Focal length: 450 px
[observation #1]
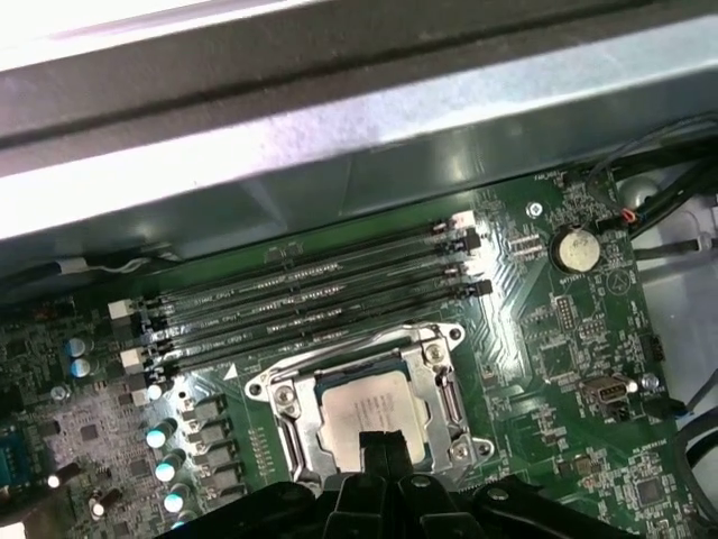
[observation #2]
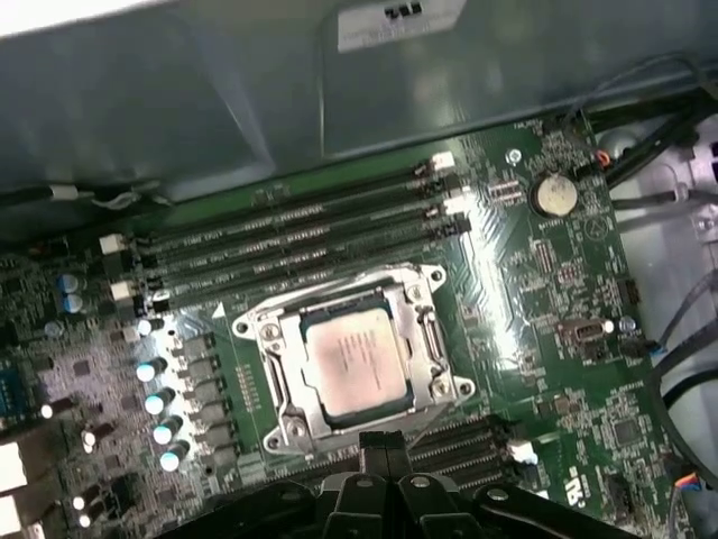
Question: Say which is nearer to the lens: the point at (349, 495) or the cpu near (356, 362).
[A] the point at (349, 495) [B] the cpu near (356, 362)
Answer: [A] the point at (349, 495)

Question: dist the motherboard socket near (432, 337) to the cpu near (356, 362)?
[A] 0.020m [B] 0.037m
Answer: [B] 0.037m

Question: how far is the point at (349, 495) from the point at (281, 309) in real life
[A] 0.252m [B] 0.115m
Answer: [B] 0.115m

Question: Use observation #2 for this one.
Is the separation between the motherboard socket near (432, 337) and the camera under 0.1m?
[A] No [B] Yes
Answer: [A] No

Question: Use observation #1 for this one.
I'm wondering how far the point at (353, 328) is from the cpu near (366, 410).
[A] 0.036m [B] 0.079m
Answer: [A] 0.036m

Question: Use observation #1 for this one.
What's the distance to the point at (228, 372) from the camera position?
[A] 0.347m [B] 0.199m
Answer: [B] 0.199m

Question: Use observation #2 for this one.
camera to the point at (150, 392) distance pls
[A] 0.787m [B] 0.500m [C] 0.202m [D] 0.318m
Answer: [C] 0.202m

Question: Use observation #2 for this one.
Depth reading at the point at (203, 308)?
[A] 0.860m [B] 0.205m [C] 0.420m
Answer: [B] 0.205m

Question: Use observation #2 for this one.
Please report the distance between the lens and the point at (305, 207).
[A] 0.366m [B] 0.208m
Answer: [B] 0.208m

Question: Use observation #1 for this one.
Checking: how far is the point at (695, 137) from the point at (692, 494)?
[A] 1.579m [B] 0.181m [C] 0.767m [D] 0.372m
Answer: [B] 0.181m

